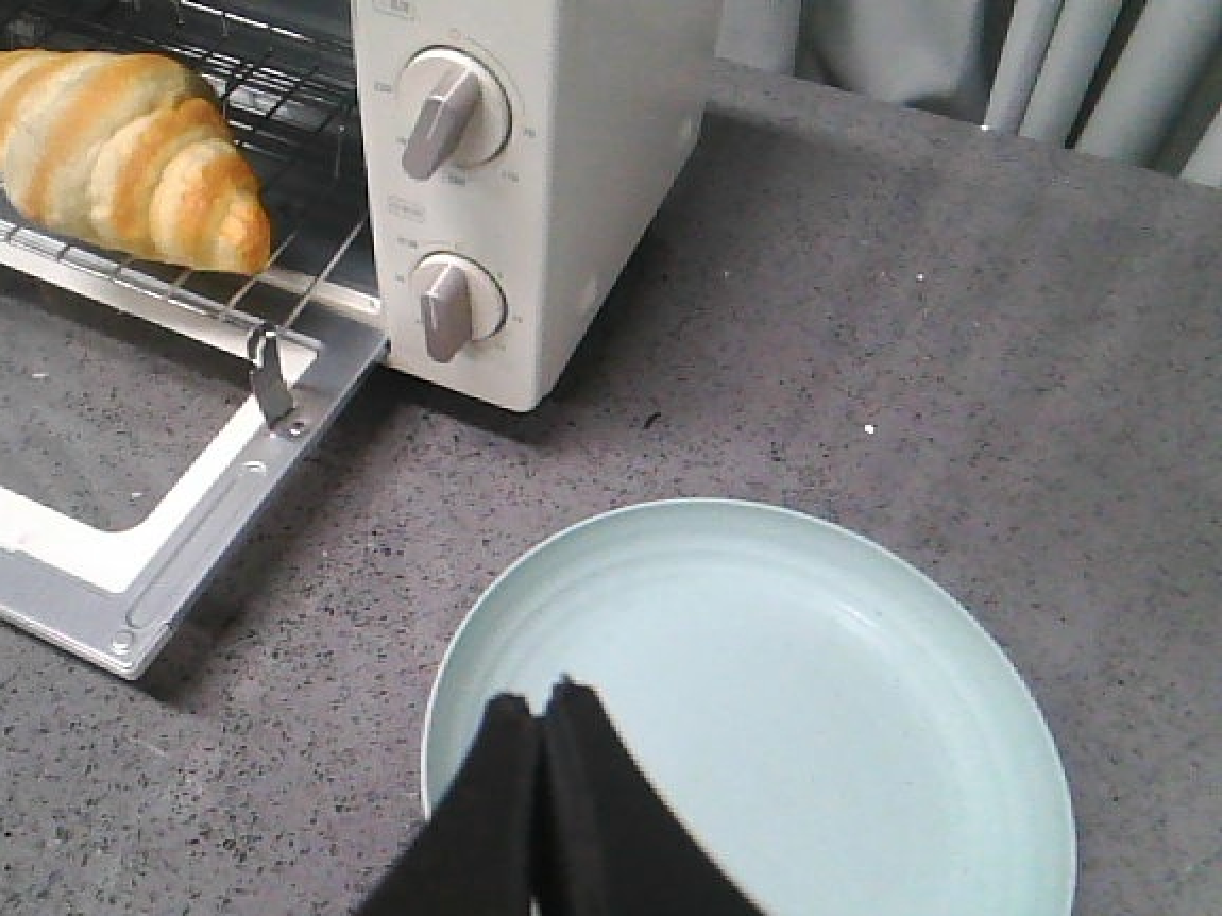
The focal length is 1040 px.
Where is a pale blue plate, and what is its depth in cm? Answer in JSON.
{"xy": [836, 732], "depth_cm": 34.8}
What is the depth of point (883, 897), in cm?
31.4
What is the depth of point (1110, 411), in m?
0.46
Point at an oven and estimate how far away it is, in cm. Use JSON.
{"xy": [464, 160], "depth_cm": 32.1}
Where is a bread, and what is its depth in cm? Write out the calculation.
Location: (109, 147)
Edges: (100, 245), (117, 54)
Span in pixels = √((117 − 100)² + (245 − 54)²) = 192 px
Real span ≈ 6.6 cm
Depth = focal length × real span ÷ span in pixels = 1040 × 6.6 ÷ 192 = 35.8 cm
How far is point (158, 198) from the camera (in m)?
0.35
